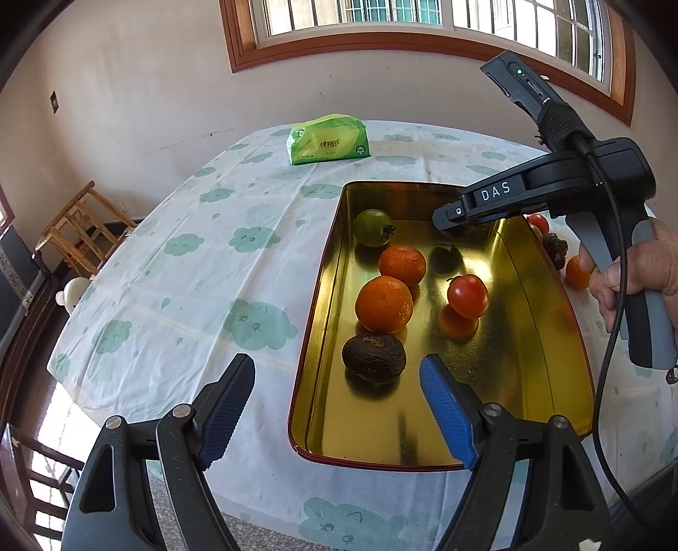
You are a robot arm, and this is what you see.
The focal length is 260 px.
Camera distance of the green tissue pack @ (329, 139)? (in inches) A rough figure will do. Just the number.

15

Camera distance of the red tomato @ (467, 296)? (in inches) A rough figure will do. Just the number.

7

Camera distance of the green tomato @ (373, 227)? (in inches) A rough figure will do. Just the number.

9

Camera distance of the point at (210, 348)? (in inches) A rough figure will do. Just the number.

8

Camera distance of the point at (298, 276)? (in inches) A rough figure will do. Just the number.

9

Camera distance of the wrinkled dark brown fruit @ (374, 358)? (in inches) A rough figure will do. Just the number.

6

